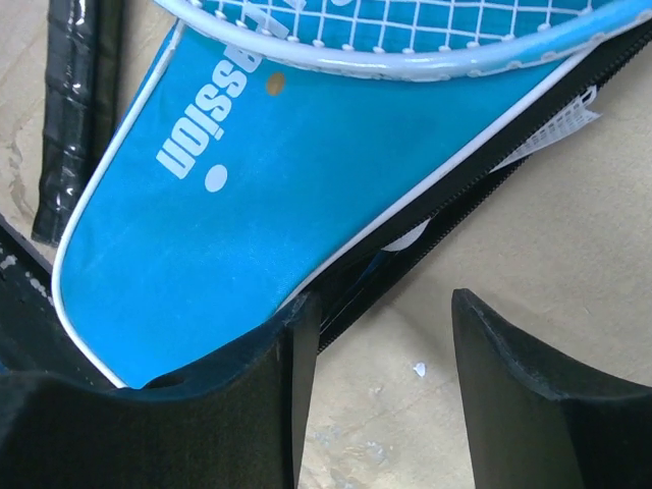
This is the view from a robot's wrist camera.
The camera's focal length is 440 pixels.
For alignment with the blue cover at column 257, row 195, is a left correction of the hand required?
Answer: yes
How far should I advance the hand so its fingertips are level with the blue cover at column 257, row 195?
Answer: 0.026 meters
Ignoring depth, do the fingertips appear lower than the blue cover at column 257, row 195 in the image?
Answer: yes
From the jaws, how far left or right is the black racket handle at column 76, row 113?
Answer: left by 0.132 meters
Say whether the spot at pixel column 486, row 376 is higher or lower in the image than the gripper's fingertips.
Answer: lower
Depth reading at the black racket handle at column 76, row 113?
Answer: 0.186 meters
